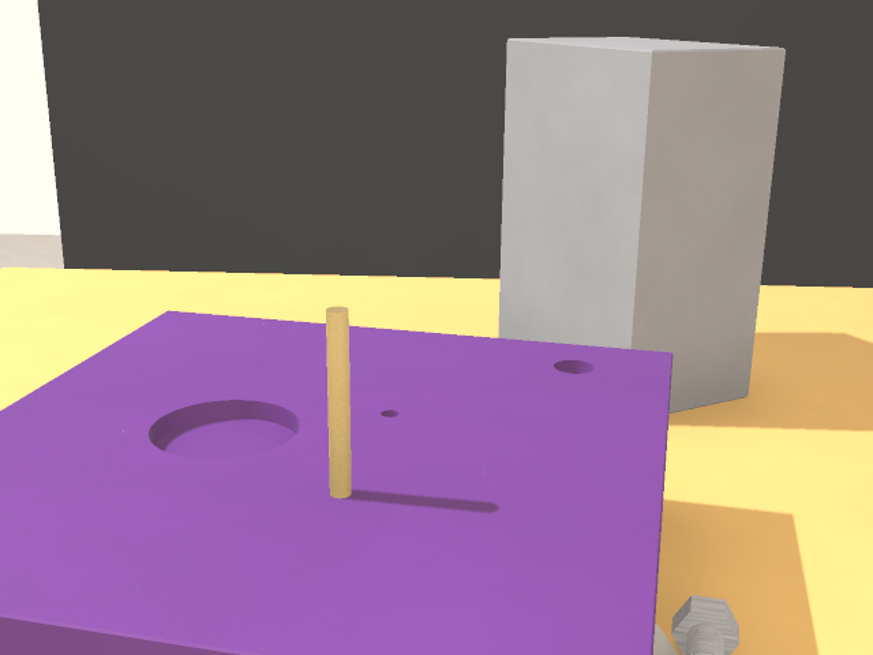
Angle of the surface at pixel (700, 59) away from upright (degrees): 0
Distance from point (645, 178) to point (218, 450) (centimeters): 21.1
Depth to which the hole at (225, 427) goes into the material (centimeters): 0.6
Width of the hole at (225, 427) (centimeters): 4.1
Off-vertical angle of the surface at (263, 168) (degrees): 0
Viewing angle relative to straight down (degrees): 72
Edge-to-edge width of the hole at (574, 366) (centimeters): 1.3
